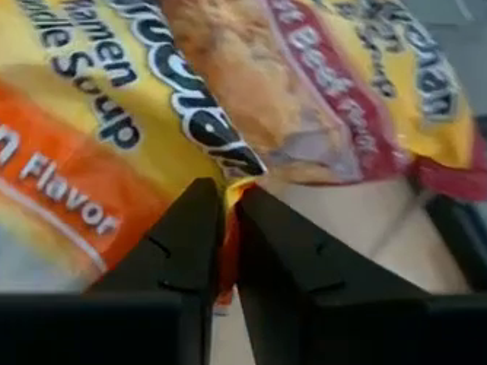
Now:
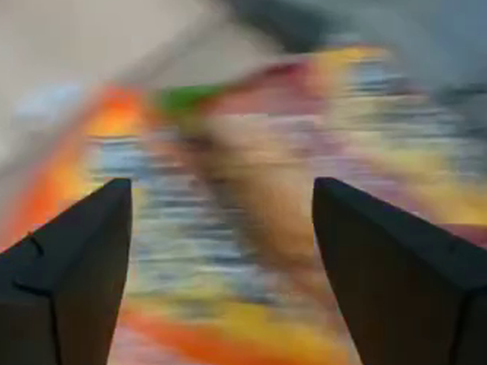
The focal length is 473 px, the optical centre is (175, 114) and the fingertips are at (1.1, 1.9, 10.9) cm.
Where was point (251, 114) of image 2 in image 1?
out of view
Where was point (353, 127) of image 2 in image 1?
[322, 9]
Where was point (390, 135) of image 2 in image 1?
[359, 28]
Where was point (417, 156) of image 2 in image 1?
[382, 61]
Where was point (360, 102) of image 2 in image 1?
out of view
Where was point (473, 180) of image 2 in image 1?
[427, 102]
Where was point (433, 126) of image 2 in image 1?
[402, 31]
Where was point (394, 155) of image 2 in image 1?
[359, 53]
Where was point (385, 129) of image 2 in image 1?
[355, 20]
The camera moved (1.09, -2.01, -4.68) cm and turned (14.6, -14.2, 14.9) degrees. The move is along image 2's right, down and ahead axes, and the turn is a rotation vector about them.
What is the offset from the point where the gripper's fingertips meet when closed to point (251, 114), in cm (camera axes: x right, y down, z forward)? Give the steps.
In image 1: out of view, so can't triangulate
Depth by eye ≈ 22.5 cm
Right of the camera = (x - centre x) · depth / focal length = (251 - 175) · 22.5 / 473 = 3.6 cm
Down from the camera = (y - centre y) · depth / focal length = (114 - 114) · 22.5 / 473 = 0.0 cm
From the fingertips = (right, down, depth) - fingertips = (3.6, 0.0, 22.5) - (1.1, 1.9, 10.9) = (2.5, -1.9, 11.6) cm
Between the fingers? no
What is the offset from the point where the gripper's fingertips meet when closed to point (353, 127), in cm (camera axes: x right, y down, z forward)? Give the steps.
In image 1: (322, 9)
Lens distortion: small
Corrected for the turn = (322, 9) rotated by (-14.6, 14.2, -14.9) degrees = (435, 73)
Disparity in x = 435 - 353 = 82 px
Pixels from centre = 435 - 175 = 260 px
Depth = (focal length · move right - pixels from centre · move ahead) / disparity = (473 · 1.09 - 260 · (-4.68)) / 82 = (515.57 - (-1216.8)) / 82 = 1732.37 / 82 = 21.1 cm
Right of the camera = (x - centre x) · depth / focal length = (353 - 175) · 21.1 / 473 = 7.9 cm
Down from the camera = (y - centre y) · depth / focal length = (127 - 114) · 21.1 / 473 = 0.6 cm
From the fingertips = (right, down, depth) - fingertips = (7.9, 0.6, 21.1) - (1.1, 1.9, 10.9) = (6.8, -1.3, 10.2) cm
Between the fingers? no
